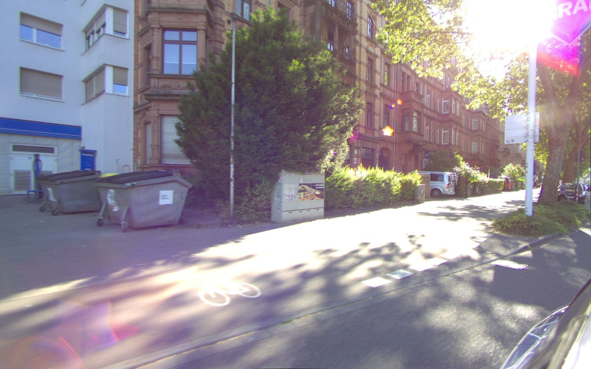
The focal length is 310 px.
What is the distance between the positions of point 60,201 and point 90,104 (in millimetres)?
8745

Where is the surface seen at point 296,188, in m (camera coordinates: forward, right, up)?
(9.38, 0.17, -0.21)

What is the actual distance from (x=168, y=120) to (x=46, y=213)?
219 inches

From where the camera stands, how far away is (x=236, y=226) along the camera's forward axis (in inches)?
324

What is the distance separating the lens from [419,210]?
42.7ft

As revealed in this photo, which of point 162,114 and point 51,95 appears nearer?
point 162,114

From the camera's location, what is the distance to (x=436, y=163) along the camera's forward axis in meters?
27.3

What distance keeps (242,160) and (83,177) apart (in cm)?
590

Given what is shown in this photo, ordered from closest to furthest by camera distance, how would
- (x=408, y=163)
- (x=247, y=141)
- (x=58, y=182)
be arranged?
(x=247, y=141) → (x=58, y=182) → (x=408, y=163)

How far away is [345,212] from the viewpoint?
11.4 meters

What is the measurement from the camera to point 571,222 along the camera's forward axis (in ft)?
33.0

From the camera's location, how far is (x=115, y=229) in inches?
290

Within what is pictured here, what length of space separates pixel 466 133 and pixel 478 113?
488cm

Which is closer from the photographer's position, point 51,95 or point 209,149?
point 209,149

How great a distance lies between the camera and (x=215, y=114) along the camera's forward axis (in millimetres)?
8517

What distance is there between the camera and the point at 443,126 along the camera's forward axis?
38.2 m

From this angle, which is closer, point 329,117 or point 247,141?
point 247,141

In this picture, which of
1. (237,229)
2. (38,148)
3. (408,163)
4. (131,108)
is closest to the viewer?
(237,229)

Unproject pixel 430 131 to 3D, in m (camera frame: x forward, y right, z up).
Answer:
(36.10, 16.41, 5.67)

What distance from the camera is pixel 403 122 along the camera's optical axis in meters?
29.3

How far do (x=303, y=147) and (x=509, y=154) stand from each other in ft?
288

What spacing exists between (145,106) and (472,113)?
1978 inches

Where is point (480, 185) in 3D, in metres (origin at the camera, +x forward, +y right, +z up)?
(27.88, 17.29, -0.38)
